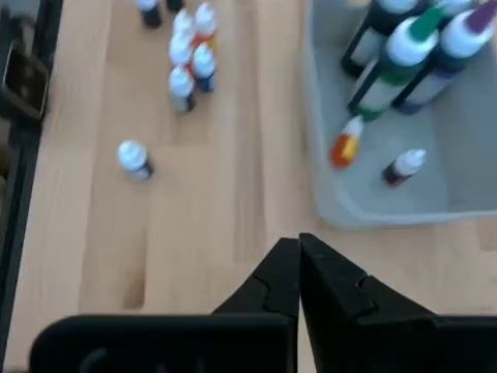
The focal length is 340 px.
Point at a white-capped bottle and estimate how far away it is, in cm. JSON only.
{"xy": [203, 56], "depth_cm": 26.6}
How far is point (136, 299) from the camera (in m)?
0.249
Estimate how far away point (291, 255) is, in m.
0.086
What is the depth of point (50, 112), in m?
0.280
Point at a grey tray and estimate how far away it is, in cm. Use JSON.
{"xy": [474, 181], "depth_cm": 26.9}
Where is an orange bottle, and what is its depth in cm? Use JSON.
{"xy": [345, 148], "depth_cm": 27.9}
